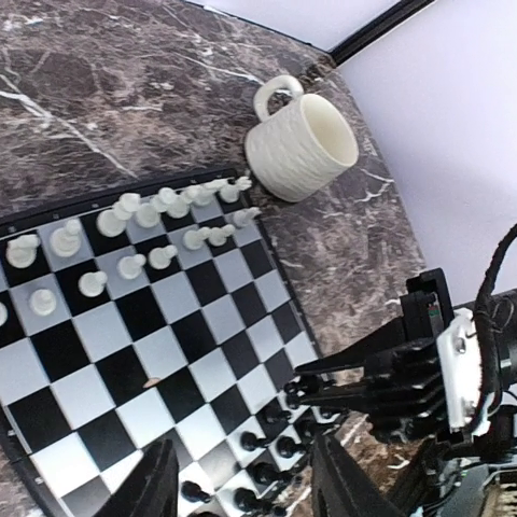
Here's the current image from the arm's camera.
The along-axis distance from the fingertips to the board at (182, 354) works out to 14.6 centimetres.
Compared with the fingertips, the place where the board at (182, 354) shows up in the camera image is higher.
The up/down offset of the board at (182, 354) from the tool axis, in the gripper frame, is 8.0 centimetres down.
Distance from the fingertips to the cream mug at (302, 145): 30.5 centimetres.
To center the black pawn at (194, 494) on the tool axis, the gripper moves 3.2 centimetres to the left and 15.2 centimetres down.
